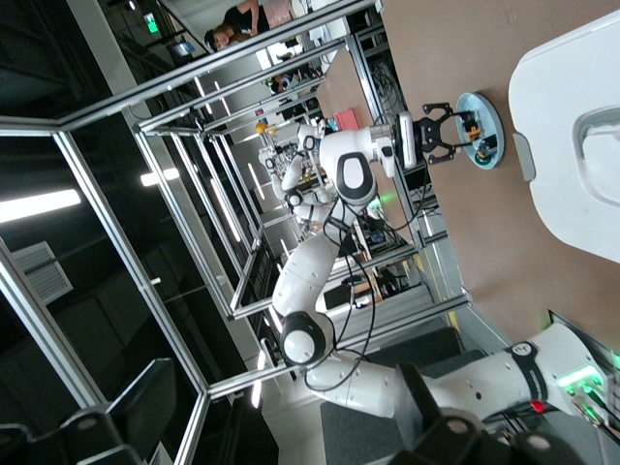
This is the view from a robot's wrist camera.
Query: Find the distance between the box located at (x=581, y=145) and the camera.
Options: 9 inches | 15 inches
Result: 15 inches
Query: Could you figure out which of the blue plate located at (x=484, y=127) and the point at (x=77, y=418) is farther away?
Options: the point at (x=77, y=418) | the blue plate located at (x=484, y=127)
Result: the blue plate located at (x=484, y=127)
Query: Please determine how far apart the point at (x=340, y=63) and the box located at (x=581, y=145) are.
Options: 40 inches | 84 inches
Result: 84 inches
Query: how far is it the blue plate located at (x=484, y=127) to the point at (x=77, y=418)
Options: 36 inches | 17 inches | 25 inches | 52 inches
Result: 36 inches
